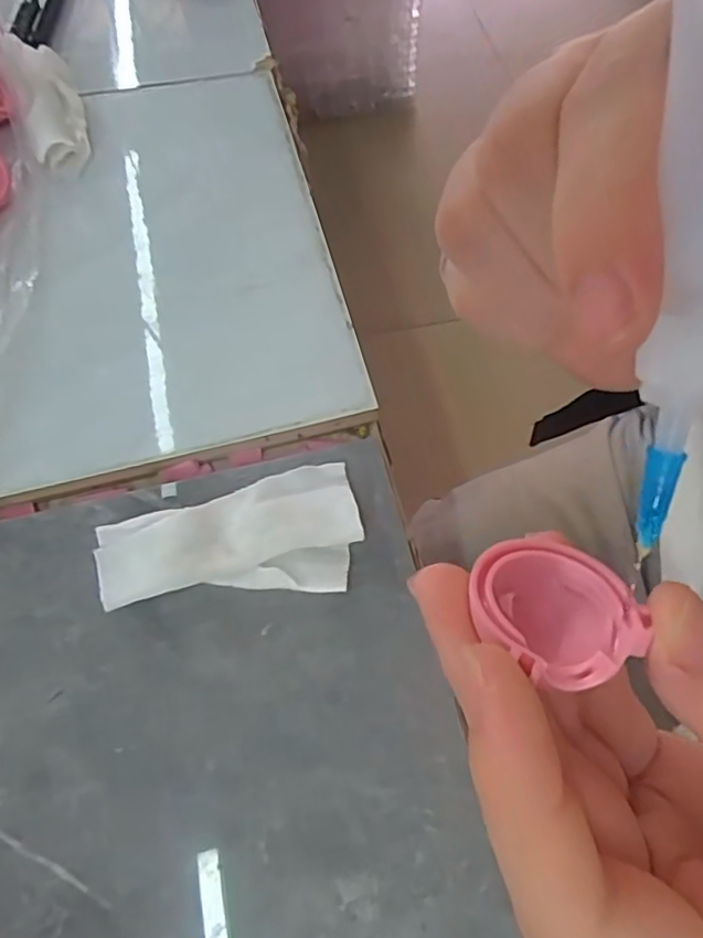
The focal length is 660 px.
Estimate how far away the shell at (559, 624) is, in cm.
12.0
